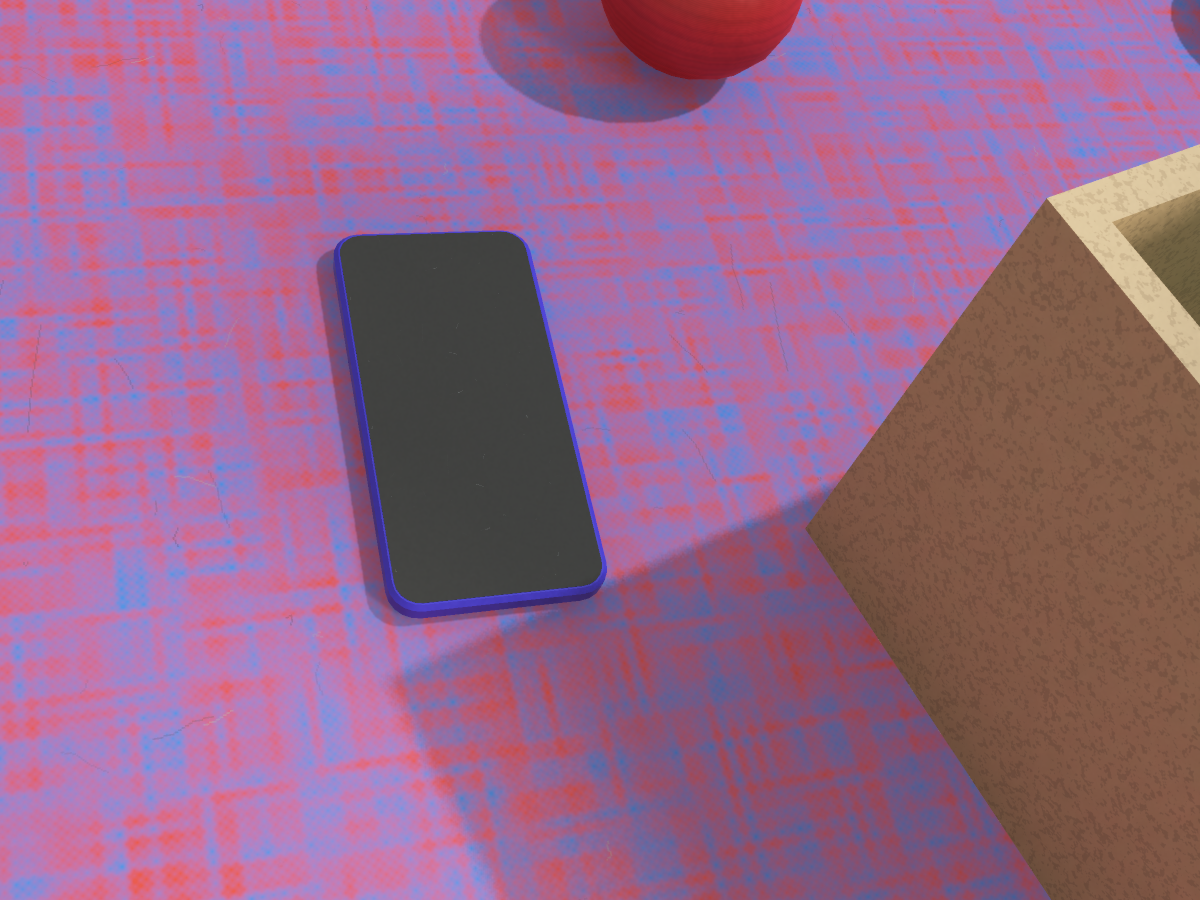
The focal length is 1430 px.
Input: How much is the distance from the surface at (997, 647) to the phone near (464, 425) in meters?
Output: 0.180 m
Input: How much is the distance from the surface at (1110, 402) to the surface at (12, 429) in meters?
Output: 0.317 m
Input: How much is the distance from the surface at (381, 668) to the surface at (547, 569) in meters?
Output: 0.059 m
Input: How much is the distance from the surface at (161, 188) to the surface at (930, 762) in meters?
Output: 0.322 m
